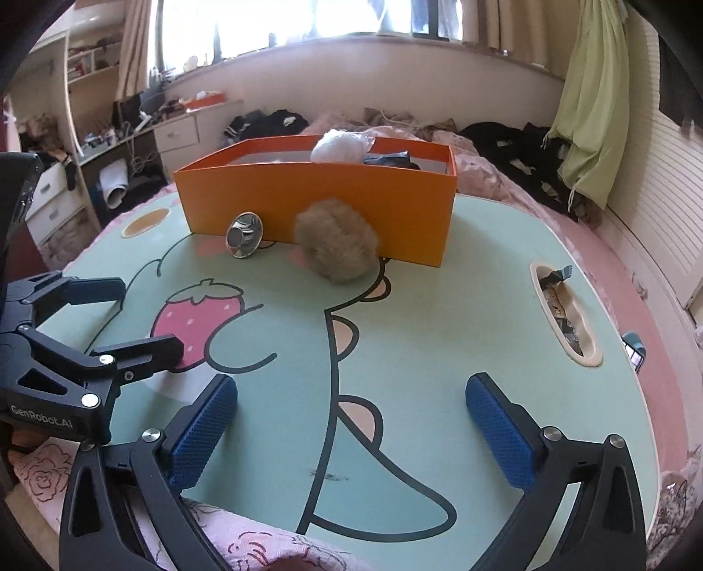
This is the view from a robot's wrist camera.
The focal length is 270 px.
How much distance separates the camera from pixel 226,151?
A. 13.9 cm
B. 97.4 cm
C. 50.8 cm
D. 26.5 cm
D

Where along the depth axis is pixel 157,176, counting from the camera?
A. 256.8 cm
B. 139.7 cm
B

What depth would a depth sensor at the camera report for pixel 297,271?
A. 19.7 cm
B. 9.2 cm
A

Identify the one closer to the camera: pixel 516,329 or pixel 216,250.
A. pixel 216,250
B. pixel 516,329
B

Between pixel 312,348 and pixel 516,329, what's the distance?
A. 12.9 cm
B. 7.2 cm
A

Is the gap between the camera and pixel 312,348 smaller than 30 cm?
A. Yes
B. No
A

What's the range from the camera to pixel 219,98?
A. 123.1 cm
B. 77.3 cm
A

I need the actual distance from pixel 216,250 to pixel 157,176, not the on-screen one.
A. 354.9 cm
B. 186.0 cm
B

